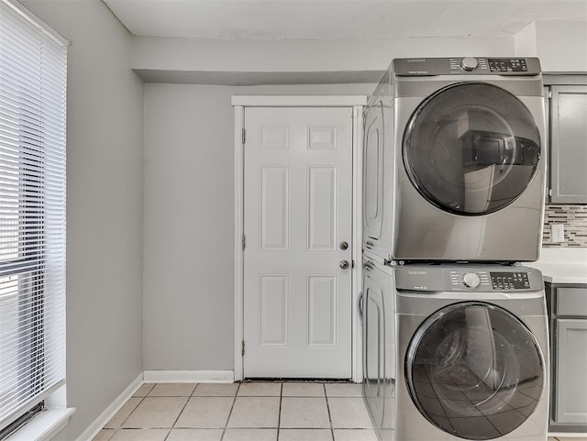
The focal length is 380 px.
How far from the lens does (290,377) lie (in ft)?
9.25

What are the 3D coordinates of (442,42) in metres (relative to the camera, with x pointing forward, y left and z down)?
(2.59, -1.02, -1.22)

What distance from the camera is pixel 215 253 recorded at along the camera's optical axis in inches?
112

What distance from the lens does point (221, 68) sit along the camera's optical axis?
2590 millimetres

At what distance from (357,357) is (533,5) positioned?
2516mm

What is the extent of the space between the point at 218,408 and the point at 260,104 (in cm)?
212

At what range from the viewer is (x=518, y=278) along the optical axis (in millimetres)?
1782

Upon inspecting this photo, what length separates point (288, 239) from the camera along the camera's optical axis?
281 centimetres

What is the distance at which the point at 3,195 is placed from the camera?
1464 millimetres

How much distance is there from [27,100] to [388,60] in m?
2.12

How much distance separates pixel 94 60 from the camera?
6.86ft

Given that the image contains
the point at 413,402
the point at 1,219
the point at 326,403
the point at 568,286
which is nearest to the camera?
the point at 1,219

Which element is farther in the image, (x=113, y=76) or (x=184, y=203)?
(x=184, y=203)

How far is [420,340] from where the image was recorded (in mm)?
1705

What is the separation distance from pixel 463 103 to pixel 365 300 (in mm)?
1330

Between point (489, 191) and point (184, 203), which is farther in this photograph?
point (184, 203)

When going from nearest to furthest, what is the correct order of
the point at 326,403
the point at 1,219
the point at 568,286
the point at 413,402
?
the point at 1,219 < the point at 413,402 < the point at 568,286 < the point at 326,403

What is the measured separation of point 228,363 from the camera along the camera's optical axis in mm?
2842

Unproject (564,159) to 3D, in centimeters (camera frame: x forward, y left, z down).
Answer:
(236, -169, -38)

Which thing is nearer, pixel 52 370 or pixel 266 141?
pixel 52 370

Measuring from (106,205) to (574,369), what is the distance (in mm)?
2801

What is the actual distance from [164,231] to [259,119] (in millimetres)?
1101

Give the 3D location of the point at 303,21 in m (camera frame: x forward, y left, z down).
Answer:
(2.37, -0.06, -1.25)
